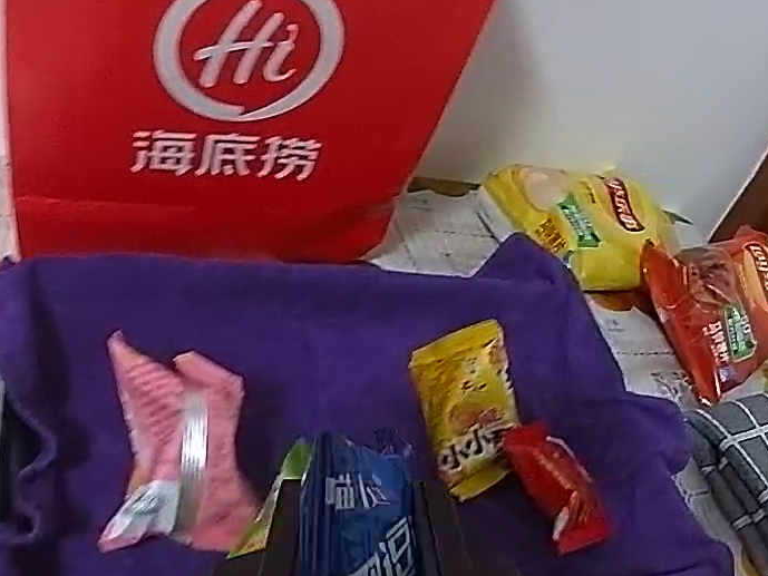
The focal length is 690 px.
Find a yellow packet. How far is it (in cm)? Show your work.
Pixel: (468, 407)
Edges: (451, 333), (494, 487)
Size in the image = √((494 − 451)² + (487 − 333)²) = 160 px
Actual size ≈ 8.0 cm
Depth = focal length × actual size ÷ size in the image = 690 × 8.0 ÷ 160 = 34.5 cm
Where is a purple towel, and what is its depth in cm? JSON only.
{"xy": [307, 334], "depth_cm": 37.1}
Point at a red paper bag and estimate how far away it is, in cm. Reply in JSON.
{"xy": [251, 45], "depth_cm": 28.3}
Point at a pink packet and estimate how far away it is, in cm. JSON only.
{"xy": [178, 435], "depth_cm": 25.5}
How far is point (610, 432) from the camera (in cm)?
36.7
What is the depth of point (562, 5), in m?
0.441
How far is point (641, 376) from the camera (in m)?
0.442
